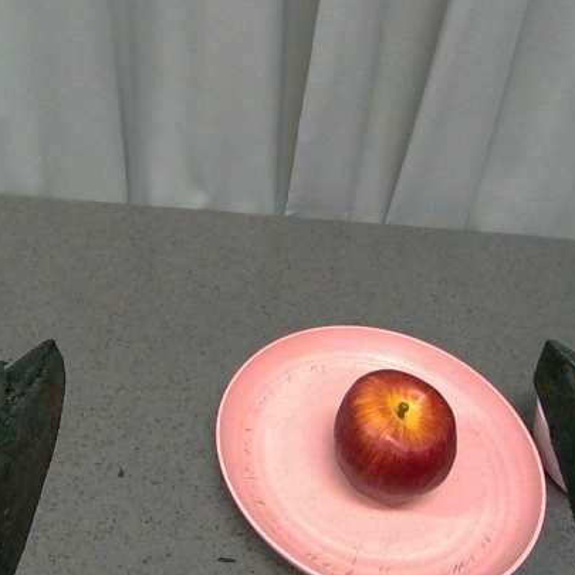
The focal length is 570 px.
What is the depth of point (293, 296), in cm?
57.6
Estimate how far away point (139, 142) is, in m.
0.69
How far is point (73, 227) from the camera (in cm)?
66.5
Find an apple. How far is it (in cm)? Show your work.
Pixel: (395, 428)
Edge pixels: (395, 369), (395, 504)
Size in pixels = 504 - 369 = 135 px
Real size ~ 8.4 cm
Depth = focal length * real size / size in pixels = 570 * 8.4 / 135 = 35.5 cm
